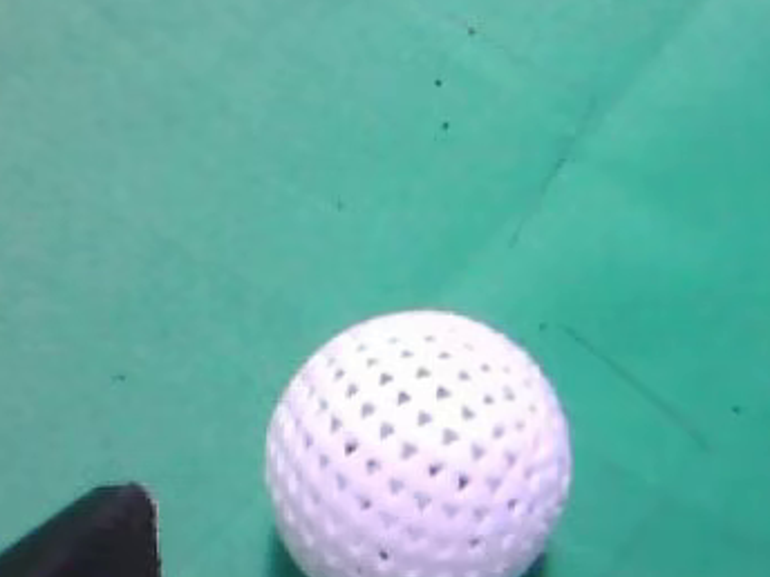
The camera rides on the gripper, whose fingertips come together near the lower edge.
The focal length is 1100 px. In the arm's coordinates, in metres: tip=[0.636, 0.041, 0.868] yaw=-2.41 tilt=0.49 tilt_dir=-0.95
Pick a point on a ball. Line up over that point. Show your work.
Ball: pixel (417, 461)
Going straight down, the gripper lands at: (552, 557)
Offset right in the picture: about -0.015 m
Offset up in the picture: about 0.011 m
Picture right, in the arm's axes = (cos(yaw), sin(yaw)) = (cos(-2.41), sin(-2.41)) = (-0.744, -0.668)
Picture up, in the arm's axes = (-sin(yaw), cos(yaw)) = (0.668, -0.744)
Move = offset right * picture right + offset up * picture up = -0.015 * (-0.744, -0.668) + 0.011 * (0.668, -0.744) = (0.019, 0.002) m
New position = tip + move = (0.636, 0.041) + (0.019, 0.002) = (0.655, 0.043) m
Length of the move = sqrt(0.019^2 + 0.002^2) = 0.019 m
Lined up to begin with (within 0.02 m)? 0.019 < 0.02, so yes
